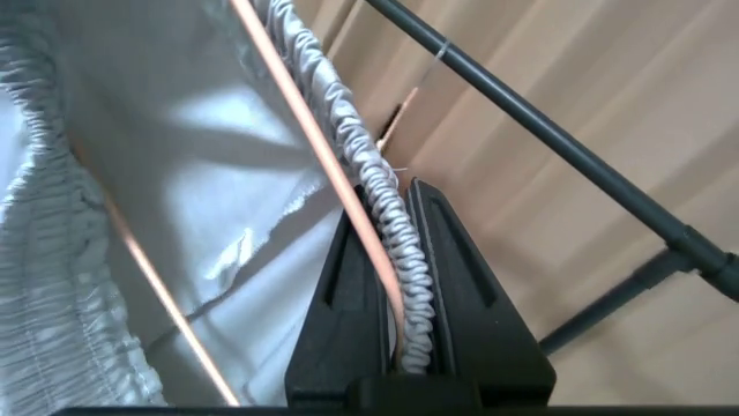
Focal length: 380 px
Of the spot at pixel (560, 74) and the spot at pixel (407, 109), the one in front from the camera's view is the spot at pixel (560, 74).
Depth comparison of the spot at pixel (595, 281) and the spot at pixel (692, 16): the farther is the spot at pixel (595, 281).
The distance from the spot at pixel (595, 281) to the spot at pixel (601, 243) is 0.079 m.
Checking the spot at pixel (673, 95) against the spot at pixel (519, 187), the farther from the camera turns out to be the spot at pixel (519, 187).
